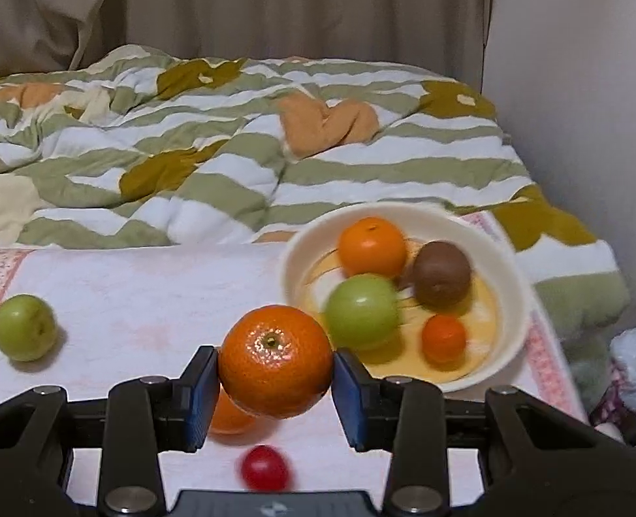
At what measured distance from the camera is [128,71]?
3.818 ft

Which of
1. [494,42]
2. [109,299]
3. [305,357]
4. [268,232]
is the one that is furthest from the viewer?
[494,42]

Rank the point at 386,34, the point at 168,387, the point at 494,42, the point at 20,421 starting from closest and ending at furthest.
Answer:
the point at 20,421
the point at 168,387
the point at 494,42
the point at 386,34

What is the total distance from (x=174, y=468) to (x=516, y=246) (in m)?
0.491

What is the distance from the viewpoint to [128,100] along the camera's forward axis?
3.535 feet

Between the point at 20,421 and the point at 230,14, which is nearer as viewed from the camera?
the point at 20,421

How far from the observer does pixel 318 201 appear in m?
0.827

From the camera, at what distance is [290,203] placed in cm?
82.5

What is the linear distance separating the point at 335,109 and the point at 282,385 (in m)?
0.941

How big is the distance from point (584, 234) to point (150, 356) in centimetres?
56.6

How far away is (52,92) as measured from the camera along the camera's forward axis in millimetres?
1041

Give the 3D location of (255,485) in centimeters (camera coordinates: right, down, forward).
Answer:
(-3.4, 13.4, 26.4)

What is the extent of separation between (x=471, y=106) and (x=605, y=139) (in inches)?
14.45

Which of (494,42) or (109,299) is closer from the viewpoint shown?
(109,299)

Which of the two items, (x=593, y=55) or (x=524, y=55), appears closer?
(x=593, y=55)

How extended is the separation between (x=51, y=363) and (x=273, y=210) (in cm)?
51.8

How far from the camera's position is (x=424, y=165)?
89.3 cm

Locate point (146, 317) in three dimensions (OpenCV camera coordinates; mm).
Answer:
(-138, 48, 377)

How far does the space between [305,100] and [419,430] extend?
3.257ft

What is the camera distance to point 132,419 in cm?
8.1

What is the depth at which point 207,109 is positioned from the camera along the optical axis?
1.044 meters

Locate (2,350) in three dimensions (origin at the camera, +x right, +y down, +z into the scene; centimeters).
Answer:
(-23.8, 7.3, 31.2)

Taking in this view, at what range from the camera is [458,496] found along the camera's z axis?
0.274 metres
